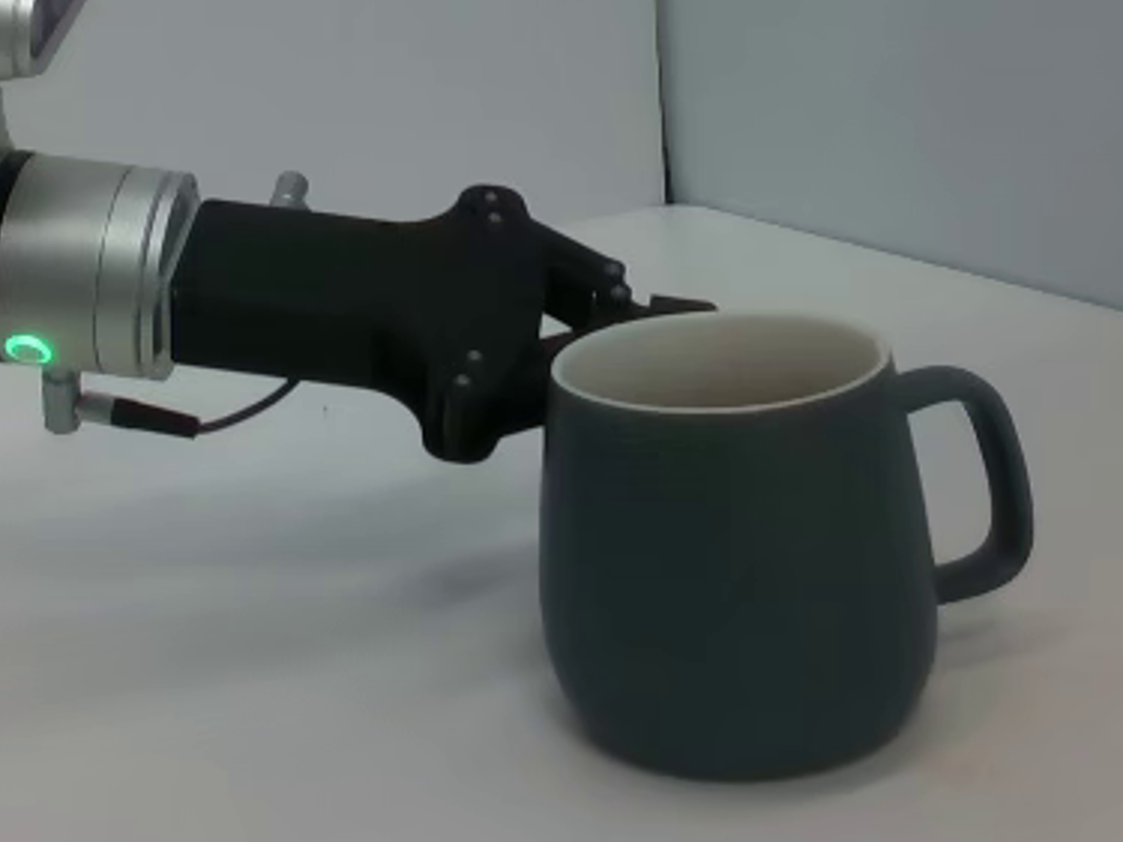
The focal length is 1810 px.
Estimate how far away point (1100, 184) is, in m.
0.725
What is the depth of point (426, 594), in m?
0.520
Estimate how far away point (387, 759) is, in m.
0.429
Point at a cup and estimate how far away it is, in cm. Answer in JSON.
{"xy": [750, 576], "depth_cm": 39.8}
